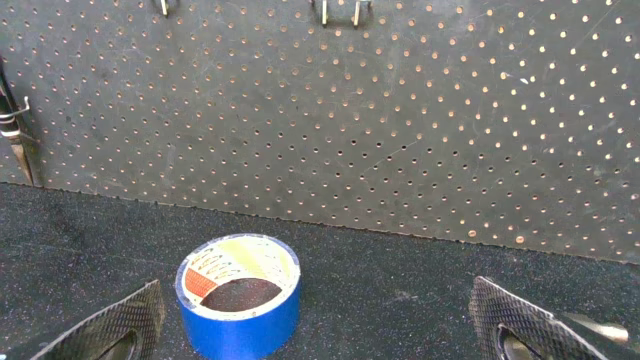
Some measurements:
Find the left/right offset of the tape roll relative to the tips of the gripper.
55 millimeters left

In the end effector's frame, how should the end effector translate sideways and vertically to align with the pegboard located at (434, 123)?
108 millimeters right / 25 millimeters down

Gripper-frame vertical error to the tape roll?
106 millimeters down

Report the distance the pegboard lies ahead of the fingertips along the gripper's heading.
236 millimeters

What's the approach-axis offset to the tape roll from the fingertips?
76 millimeters

